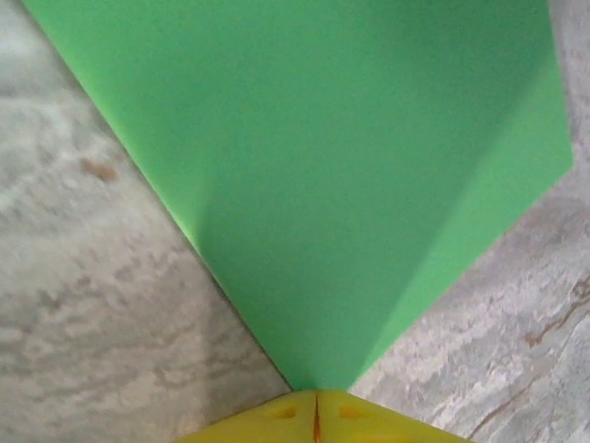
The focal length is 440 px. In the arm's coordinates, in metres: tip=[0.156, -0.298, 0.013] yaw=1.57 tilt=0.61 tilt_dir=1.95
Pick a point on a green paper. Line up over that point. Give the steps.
Green paper: pixel (341, 133)
Going straight down, the gripper lands at: (310, 410)
Gap right in the image: about 0.006 m
Gap up in the image: about 0.056 m
Image right, in the arm's axes = (cos(yaw), sin(yaw)) = (cos(1.57), sin(1.57)) = (0.001, 1.000)
Image up, in the arm's axes = (-sin(yaw), cos(yaw)) = (-1.000, 0.001)
Move = gap right * image right + gap up * image up = 0.006 * (0.001, 1.000) + 0.056 * (-1.000, 0.001) = (-0.056, 0.006) m
Target = tip + move = (0.156, -0.298) + (-0.056, 0.006) = (0.100, -0.292) m
Length of the move = sqrt((-0.056)^2 + 0.006^2) = 0.056 m
Lined up before the move (within 0.02 m)? 0.056 >= 0.02, so no
